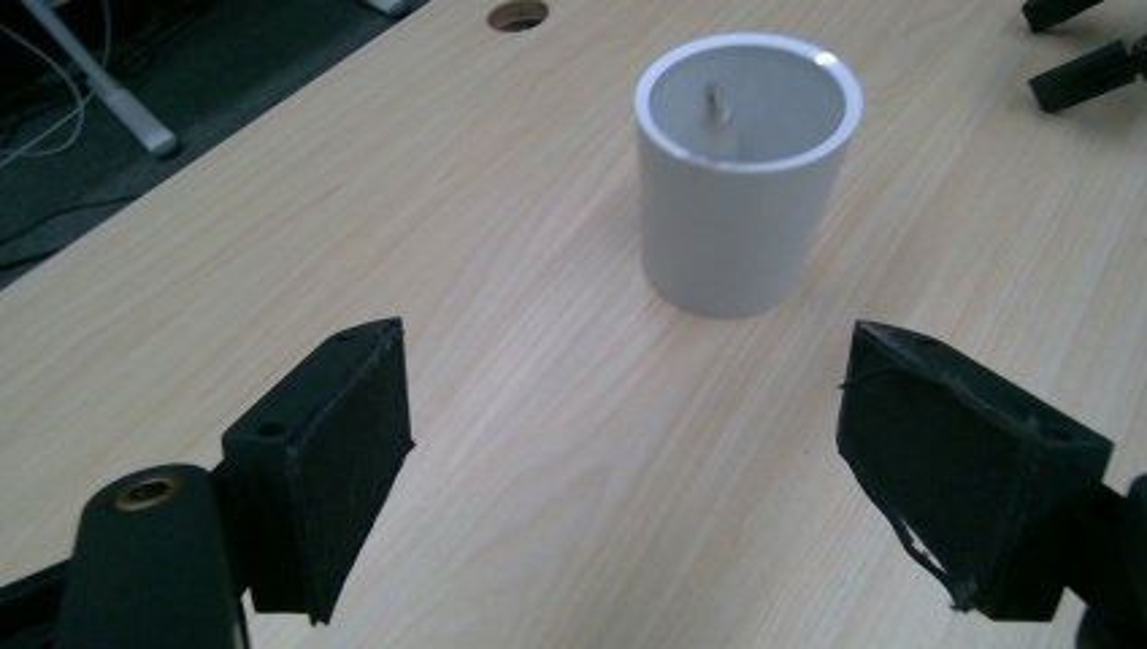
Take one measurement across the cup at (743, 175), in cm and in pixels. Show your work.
True span: about 7.6 cm
Opposite edges: (639, 175), (837, 175)
Apparent span = 837 - 639 = 198 px
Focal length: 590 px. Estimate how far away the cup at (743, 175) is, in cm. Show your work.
Distance = focal length * true span / apparent span = 590 * 7.6 / 198 = 22.6 cm
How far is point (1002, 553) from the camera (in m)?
0.069
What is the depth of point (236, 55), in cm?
168.4
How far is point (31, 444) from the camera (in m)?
0.293
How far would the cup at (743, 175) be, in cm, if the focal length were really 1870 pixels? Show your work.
Distance = focal length * true span / apparent span = 1870 * 7.6 / 198 = 71.8 cm
